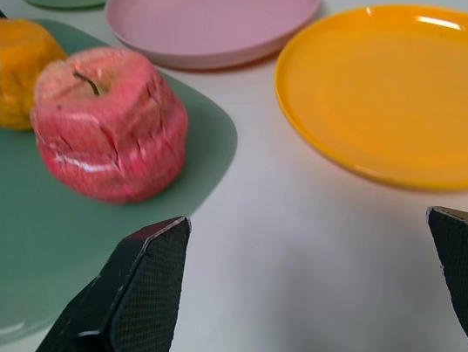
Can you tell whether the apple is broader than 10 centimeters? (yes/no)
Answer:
No.
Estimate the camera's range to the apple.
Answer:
15.8 centimeters.
